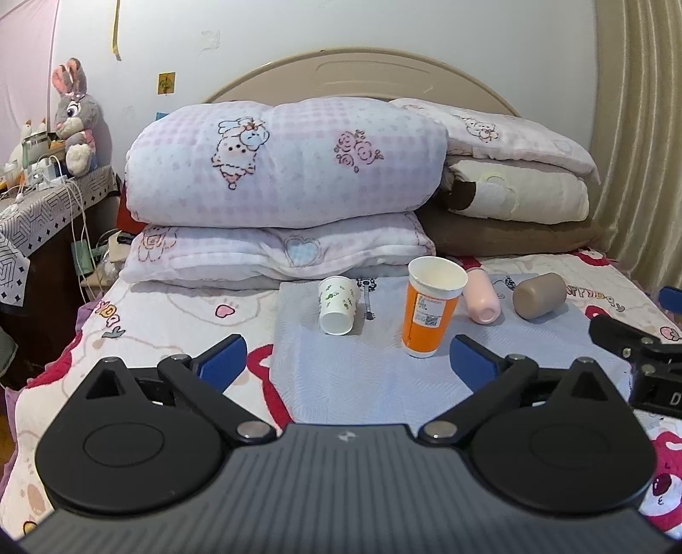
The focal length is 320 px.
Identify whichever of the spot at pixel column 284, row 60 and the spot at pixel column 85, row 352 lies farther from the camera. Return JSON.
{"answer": "spot at pixel column 284, row 60"}

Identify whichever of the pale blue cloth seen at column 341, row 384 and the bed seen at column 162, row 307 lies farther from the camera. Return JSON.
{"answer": "bed"}

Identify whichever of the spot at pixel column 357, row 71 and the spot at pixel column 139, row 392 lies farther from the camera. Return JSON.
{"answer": "spot at pixel column 357, row 71"}

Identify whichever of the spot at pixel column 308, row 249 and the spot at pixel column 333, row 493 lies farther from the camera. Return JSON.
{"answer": "spot at pixel column 308, row 249"}

